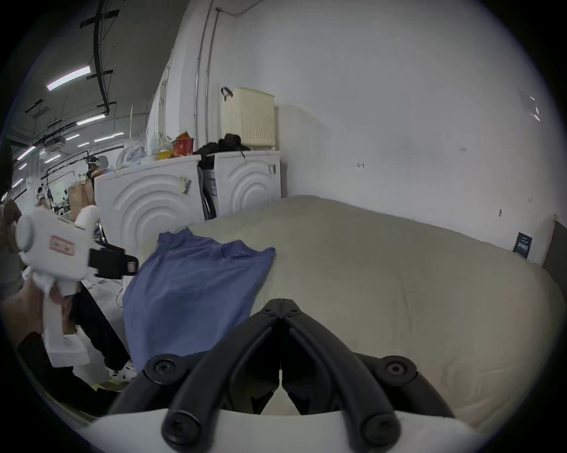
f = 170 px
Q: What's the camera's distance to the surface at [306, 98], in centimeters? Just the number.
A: 101.8
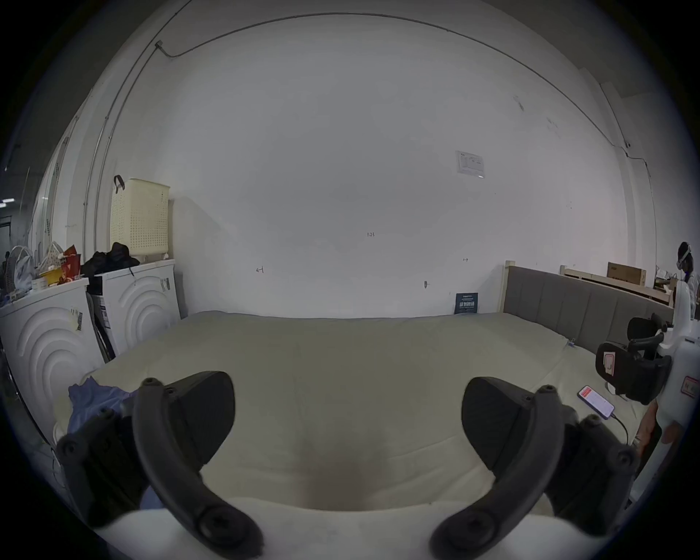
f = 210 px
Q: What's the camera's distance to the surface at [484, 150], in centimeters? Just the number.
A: 103.8
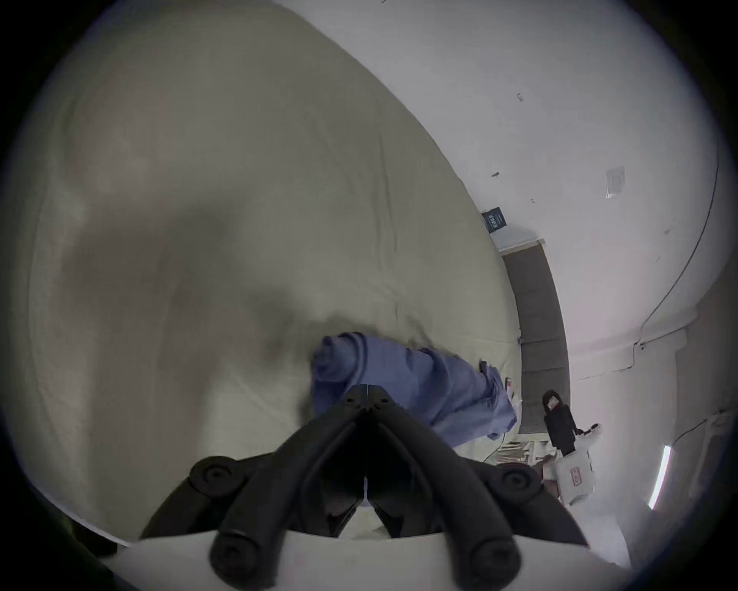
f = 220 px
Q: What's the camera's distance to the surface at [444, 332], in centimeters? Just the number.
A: 33.7
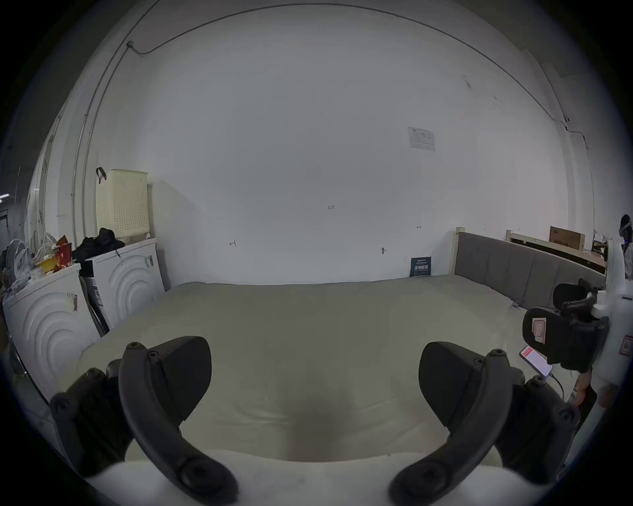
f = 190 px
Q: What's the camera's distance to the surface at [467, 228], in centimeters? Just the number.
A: 115.9
